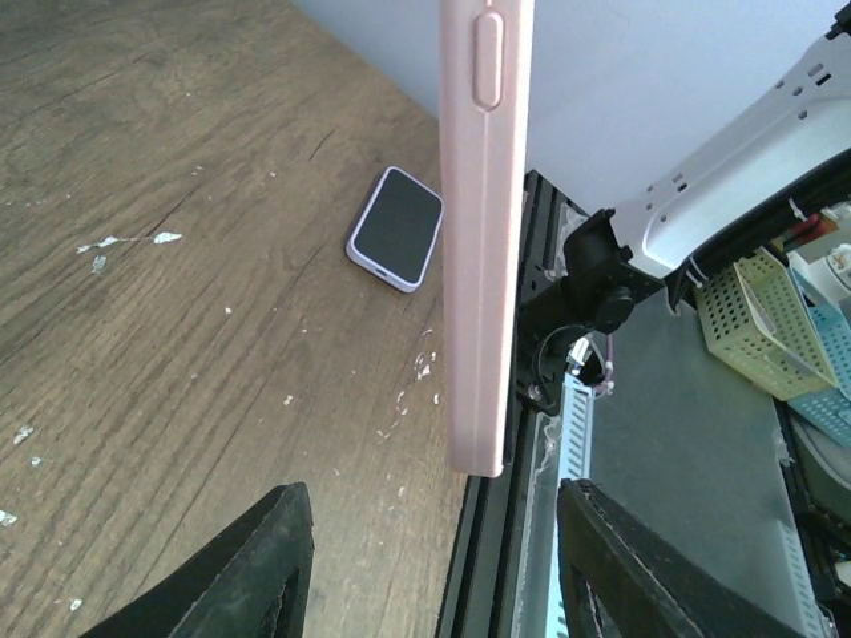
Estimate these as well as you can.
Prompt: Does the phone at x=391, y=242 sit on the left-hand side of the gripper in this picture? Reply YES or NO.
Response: YES

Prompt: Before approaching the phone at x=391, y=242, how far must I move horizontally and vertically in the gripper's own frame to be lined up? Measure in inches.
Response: left by 1.5 inches, then down by 2.6 inches

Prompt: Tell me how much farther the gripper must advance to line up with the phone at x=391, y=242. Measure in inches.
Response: approximately 16.0 inches

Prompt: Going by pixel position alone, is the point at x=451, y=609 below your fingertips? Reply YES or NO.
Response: YES

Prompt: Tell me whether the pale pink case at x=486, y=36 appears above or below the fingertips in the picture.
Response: above

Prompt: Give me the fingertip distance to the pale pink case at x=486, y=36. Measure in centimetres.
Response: approximately 7.7 centimetres

